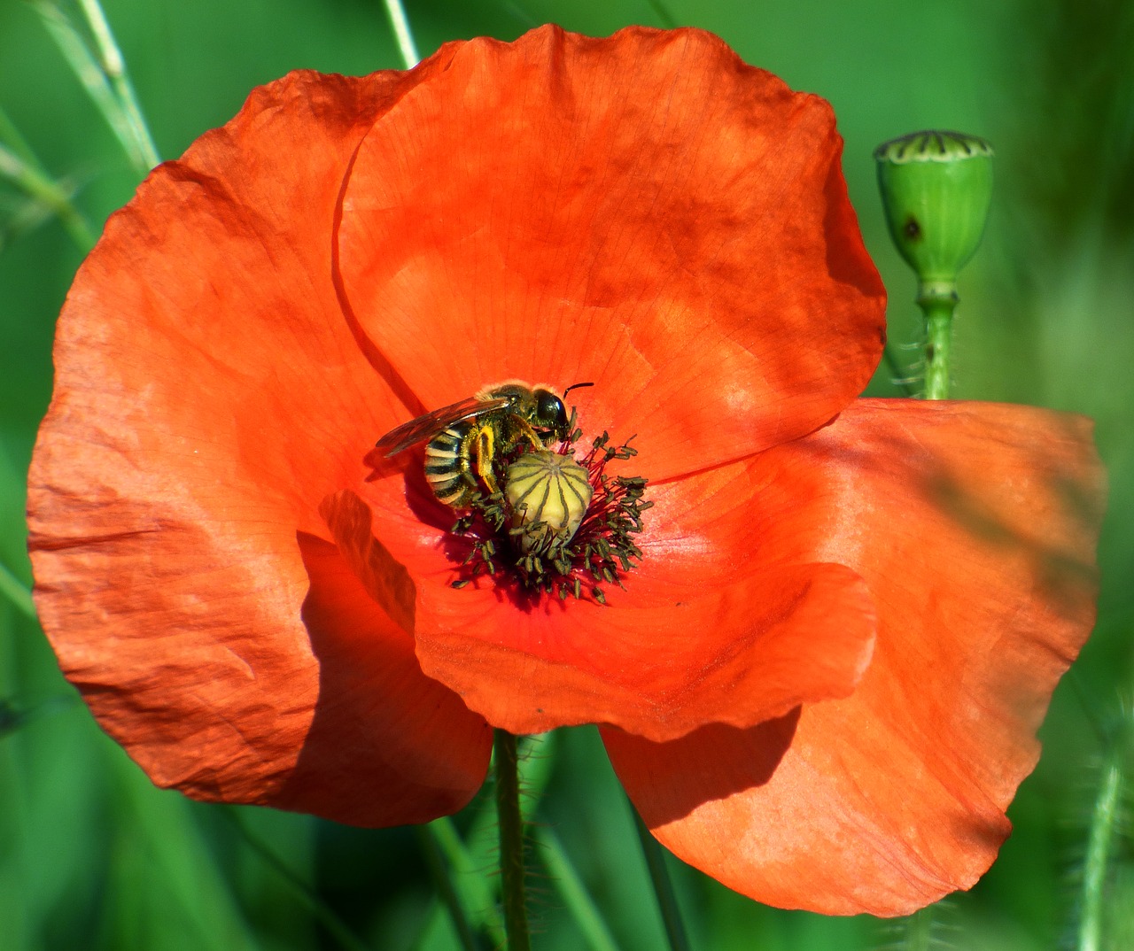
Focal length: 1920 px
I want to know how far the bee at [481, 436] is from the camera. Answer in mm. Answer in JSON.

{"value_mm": 138}

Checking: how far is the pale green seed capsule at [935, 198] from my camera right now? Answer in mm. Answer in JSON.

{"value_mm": 131}

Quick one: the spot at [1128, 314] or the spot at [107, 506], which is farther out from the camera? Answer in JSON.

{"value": "spot at [107, 506]"}

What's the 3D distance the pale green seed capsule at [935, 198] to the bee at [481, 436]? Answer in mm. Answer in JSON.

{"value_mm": 36}

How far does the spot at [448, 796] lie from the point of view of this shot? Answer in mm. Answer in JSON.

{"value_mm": 117}

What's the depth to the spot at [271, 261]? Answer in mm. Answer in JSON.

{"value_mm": 125}

